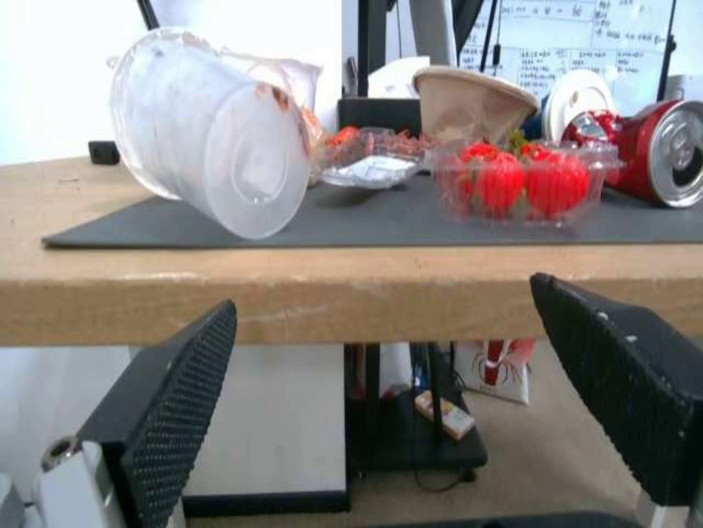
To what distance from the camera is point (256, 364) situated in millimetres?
851

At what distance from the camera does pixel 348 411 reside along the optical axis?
116.4 cm

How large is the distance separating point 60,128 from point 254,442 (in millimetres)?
669

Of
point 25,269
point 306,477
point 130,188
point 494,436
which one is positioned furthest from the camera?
point 494,436

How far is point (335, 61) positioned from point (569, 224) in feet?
1.91

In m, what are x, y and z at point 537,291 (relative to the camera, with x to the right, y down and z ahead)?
(0.060, 0.005, 0.114)

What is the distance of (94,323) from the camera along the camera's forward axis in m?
0.14

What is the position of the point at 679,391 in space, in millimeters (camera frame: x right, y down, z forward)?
(61, 17, 66)

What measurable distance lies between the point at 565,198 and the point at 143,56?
0.25m

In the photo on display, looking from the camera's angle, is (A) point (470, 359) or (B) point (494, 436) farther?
(A) point (470, 359)

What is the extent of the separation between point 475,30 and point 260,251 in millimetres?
2539

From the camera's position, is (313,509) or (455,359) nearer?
(313,509)

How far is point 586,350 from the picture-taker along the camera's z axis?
9.0 centimetres

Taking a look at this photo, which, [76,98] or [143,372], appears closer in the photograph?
[143,372]

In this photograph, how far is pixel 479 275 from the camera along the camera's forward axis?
140mm

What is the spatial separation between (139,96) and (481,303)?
0.658 feet

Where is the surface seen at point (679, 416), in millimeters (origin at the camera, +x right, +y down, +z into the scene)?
(61, 20, 66)

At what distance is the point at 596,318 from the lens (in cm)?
8.6

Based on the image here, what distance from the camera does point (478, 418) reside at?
1270 mm

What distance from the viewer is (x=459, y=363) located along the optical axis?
138.7cm

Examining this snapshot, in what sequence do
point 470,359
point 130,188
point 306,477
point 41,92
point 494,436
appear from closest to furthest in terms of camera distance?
point 130,188 < point 41,92 < point 306,477 < point 494,436 < point 470,359

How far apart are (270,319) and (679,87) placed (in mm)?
3278

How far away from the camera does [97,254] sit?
16.1 cm
